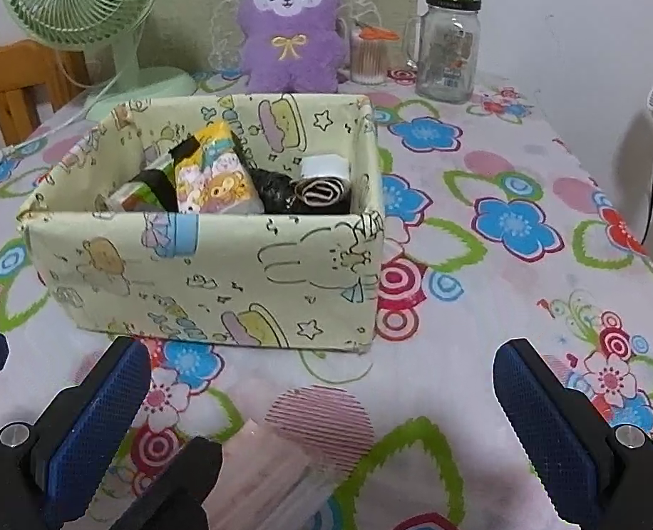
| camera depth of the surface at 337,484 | 20 cm |
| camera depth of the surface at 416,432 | 22 cm |
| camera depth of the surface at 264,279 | 21 cm |
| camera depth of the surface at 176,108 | 30 cm |
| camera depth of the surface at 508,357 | 11 cm |
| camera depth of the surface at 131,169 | 31 cm |
